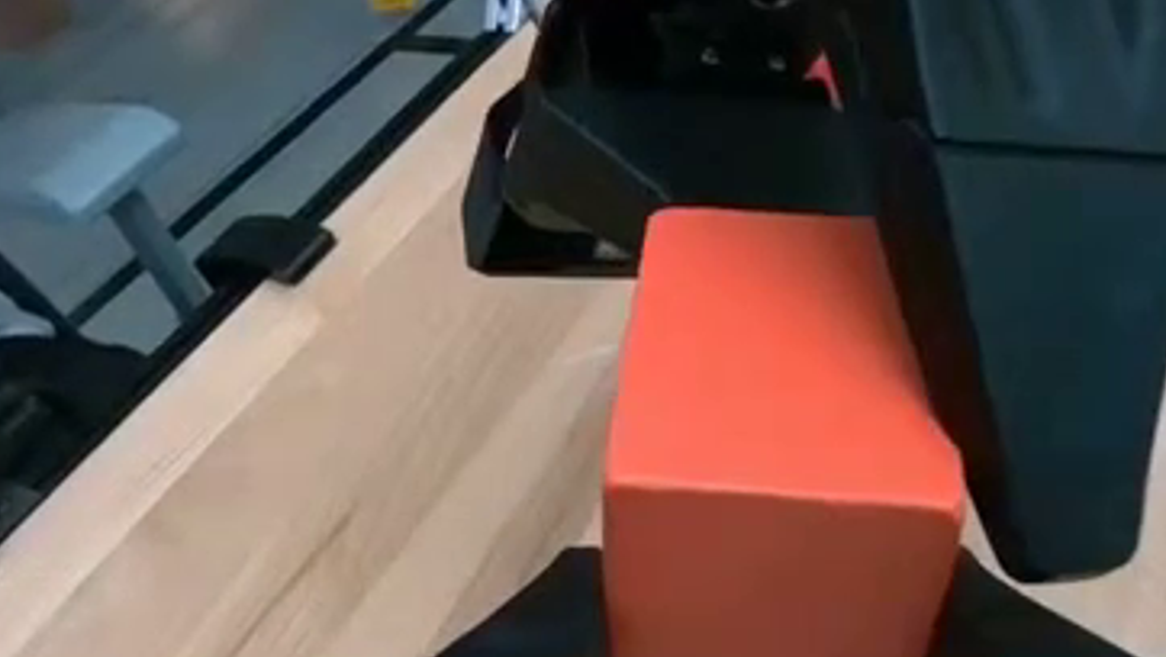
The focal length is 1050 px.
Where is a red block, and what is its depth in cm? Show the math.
Pixel: (781, 455)
Opposite edges: (605, 484), (962, 502)
Size in the image = sqrt((962 - 605)^2 + (502 - 484)^2) = 357 px
Actual size: about 2.9 cm
Distance = focal length * actual size / size in the image = 1050 * 2.9 / 357 = 8.5 cm
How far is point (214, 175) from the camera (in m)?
2.099
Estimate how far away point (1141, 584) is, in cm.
22.2
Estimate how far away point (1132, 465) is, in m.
0.088
